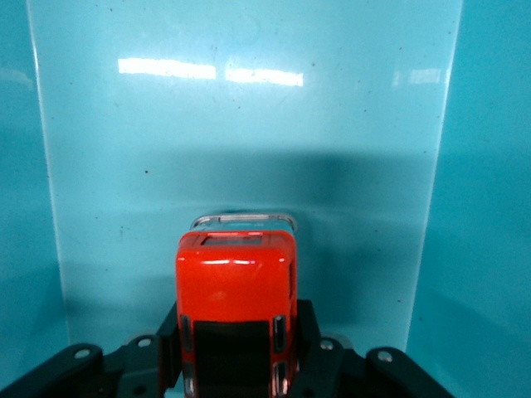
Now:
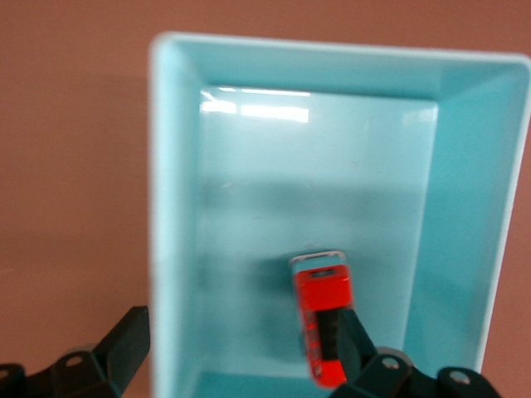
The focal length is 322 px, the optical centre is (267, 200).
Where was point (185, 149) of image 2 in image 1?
out of view
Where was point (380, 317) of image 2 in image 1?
[365, 330]
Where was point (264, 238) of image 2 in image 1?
[163, 203]
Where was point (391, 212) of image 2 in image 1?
[382, 154]
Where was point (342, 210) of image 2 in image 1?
[296, 151]
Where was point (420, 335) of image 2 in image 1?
[431, 361]
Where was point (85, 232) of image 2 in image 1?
out of view
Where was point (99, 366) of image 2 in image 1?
on the gripper
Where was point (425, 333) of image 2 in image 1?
[440, 361]
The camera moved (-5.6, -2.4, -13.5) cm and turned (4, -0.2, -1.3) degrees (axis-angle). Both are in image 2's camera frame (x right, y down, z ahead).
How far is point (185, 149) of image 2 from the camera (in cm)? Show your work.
Same point in image 1: out of view, so can't triangulate
Estimated depth: about 26.2 cm
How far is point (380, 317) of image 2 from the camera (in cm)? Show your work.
Same point in image 1: (365, 330)
Lens distortion: small
Without the rotation = (365, 330) rotated by (-4, 0.2, 1.3) degrees = (366, 359)
Parallax in y = 359 - 317 = 42 px
Pixels from centre = 359 - 200 = 159 px
Depth = (focal length * move down - pixels from centre * move ahead) / parallax = (322 * (-2.4) - 159 * (-13.5)) / 42 = (-772.8 - (-2146.5)) / 42 = 1373.7 / 42 = 32.7 cm
